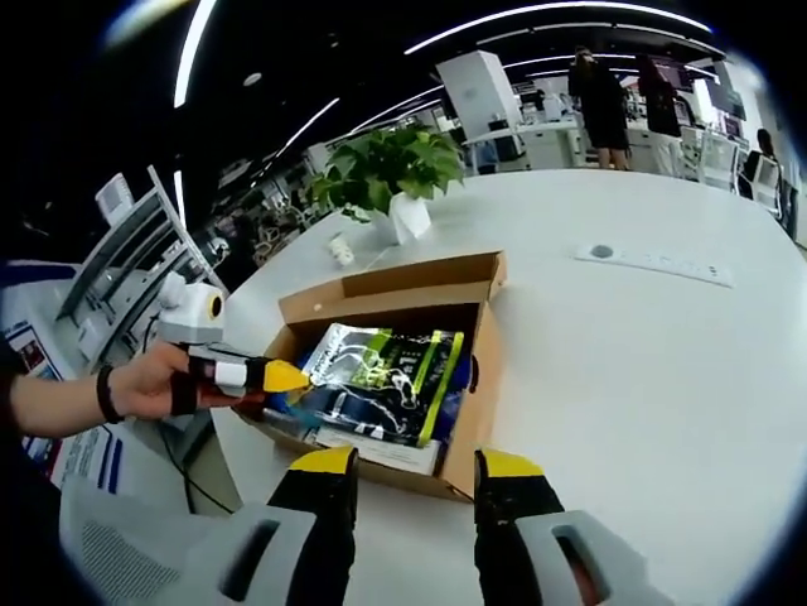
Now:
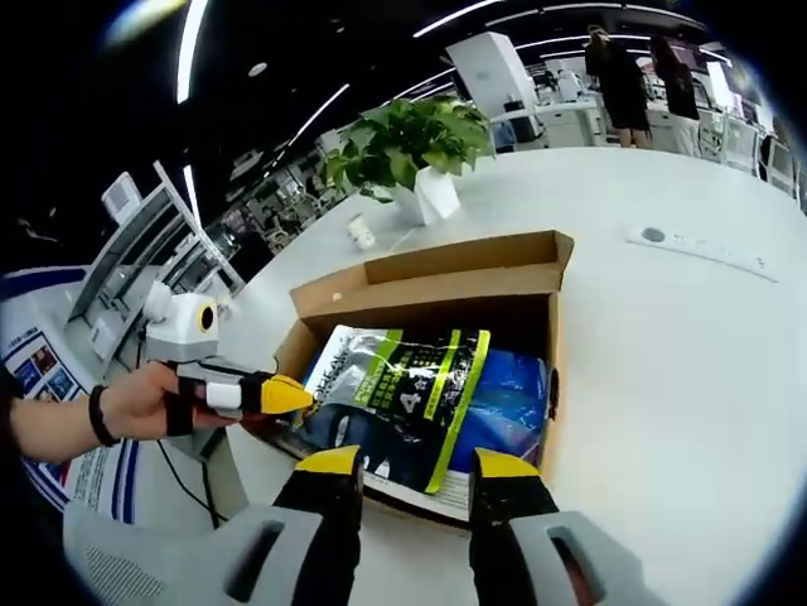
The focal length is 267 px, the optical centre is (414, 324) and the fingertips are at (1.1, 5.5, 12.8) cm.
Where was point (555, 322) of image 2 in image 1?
[479, 325]
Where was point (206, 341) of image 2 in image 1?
[213, 328]
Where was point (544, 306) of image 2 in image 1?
[475, 312]
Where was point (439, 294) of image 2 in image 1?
[402, 304]
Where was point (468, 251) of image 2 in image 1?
[425, 270]
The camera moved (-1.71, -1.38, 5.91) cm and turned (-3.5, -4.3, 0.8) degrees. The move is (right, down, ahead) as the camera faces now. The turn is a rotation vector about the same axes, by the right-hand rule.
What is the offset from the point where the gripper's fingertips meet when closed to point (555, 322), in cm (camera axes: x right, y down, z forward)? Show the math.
Same point in image 1: (479, 325)
Lens distortion: too large to triangulate
Estimated depth ≈ 14.5 cm
Right of the camera ≈ 8.5 cm
Down from the camera ≈ -0.1 cm
From the fingertips = (right, down, depth) - fingertips = (8.5, -0.1, 14.5) - (1.1, 5.5, 12.8) = (7.4, -5.6, 1.7) cm
Between the fingers? no
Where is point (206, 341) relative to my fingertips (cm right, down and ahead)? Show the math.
Same point in image 1: (213, 328)
Lens distortion: too large to triangulate
Estimated depth ≈ 20.4 cm
Right of the camera ≈ -20.6 cm
Down from the camera ≈ 1.6 cm
From the fingertips = (right, down, depth) - fingertips = (-20.6, 1.6, 20.4) - (1.1, 5.5, 12.8) = (-21.7, -3.9, 7.6) cm
Between the fingers? no
